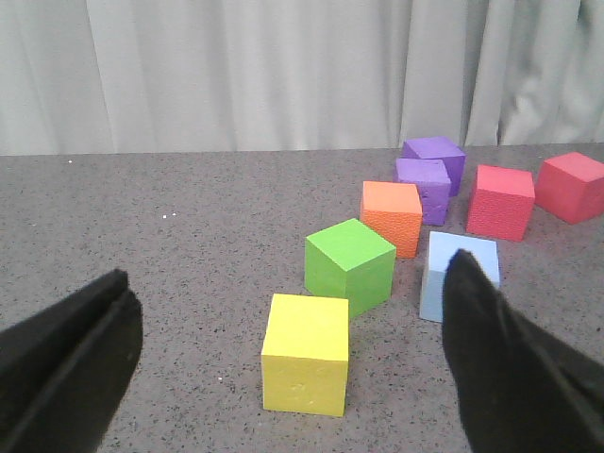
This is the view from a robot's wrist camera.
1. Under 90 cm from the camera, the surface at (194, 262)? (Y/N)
Y.
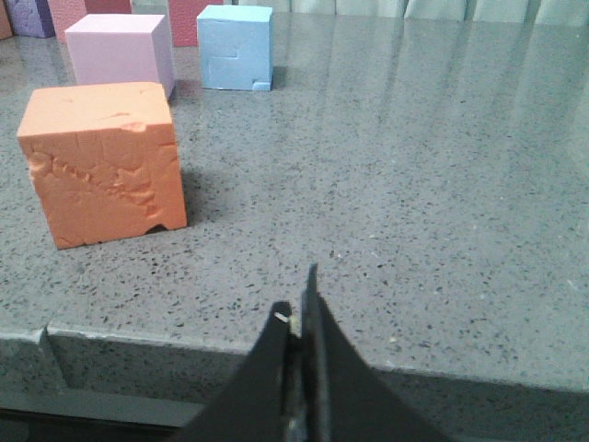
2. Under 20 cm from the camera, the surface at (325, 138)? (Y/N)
N.
